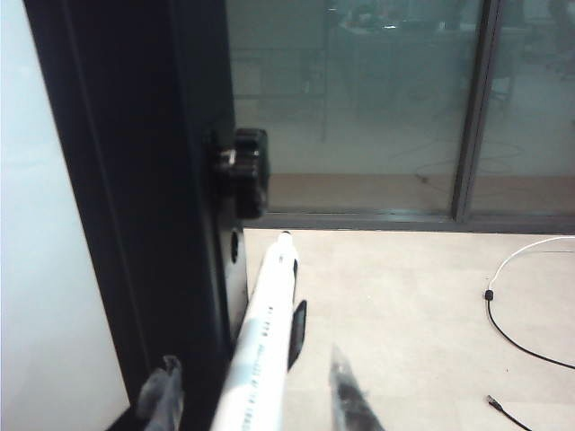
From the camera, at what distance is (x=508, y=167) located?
1767 mm

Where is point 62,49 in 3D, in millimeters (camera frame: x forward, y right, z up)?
(78, -44, 31)

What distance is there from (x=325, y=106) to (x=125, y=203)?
5.506ft

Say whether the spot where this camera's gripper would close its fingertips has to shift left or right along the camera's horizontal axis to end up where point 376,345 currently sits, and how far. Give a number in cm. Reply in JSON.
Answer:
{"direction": "right", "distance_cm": 27.0}

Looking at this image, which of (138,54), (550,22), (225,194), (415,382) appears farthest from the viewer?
(550,22)

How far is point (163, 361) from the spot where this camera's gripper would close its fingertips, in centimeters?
2.7

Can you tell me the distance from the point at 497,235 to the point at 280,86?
1.199 m

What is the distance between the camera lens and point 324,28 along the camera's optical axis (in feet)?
5.109

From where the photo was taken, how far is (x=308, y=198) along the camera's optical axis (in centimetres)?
190.0

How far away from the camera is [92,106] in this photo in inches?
3.09

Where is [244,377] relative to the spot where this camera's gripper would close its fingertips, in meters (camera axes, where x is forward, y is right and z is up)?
(0.001, -0.002, -0.002)

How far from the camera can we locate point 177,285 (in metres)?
0.096

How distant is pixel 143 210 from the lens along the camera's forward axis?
8.7cm

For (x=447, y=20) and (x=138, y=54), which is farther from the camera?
(x=447, y=20)

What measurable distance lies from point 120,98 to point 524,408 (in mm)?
1283

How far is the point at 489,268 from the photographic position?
1663mm

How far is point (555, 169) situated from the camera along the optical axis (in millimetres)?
1759

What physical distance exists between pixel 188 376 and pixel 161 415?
23 millimetres

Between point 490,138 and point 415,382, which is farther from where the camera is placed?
point 490,138

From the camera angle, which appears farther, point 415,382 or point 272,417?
point 415,382

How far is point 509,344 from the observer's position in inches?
50.16

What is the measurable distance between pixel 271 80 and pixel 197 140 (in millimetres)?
1662

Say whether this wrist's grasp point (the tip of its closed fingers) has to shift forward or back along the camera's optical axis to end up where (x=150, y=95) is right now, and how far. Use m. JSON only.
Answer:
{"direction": "back", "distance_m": 0.020}

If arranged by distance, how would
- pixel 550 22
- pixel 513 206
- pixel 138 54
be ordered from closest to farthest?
pixel 138 54, pixel 550 22, pixel 513 206

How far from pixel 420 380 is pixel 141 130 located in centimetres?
123.4

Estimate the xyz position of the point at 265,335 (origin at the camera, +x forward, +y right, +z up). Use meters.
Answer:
(0.110, -0.007, -0.033)

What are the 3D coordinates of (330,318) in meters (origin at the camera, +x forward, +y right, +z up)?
(1.379, 0.127, -0.352)
